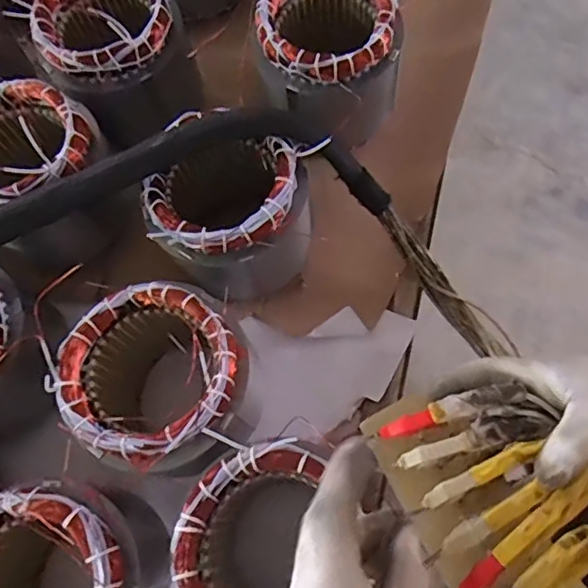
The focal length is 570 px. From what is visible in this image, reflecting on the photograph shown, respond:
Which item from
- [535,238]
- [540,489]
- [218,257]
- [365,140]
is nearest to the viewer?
[540,489]

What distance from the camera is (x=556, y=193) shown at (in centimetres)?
166.5

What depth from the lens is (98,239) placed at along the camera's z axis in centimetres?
64.9

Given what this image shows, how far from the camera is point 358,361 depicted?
0.59 m

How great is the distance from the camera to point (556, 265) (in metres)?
1.55

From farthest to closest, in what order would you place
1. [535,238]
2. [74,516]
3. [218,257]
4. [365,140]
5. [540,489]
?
[535,238], [365,140], [218,257], [74,516], [540,489]

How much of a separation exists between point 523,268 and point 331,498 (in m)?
1.42

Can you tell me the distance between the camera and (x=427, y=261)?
1.937 feet

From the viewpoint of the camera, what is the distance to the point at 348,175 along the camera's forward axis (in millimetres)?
548

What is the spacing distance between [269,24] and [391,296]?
1.021ft

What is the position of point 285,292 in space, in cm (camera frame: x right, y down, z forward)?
(-1.0, -0.2, 63.1)

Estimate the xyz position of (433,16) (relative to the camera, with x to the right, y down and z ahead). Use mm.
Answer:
(166, -331, 663)

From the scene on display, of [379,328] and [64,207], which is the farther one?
[379,328]

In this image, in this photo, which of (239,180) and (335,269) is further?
(239,180)

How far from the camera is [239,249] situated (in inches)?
20.14

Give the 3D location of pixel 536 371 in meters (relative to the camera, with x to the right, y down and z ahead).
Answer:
(0.163, 0.052, 0.382)

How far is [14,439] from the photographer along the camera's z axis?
1.978 ft

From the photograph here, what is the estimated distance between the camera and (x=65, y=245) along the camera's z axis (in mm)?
635

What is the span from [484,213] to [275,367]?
1.23m

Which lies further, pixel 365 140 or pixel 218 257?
pixel 365 140

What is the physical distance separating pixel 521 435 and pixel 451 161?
145.6 centimetres

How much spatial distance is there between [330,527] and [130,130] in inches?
21.14

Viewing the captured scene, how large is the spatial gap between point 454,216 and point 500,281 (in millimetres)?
242
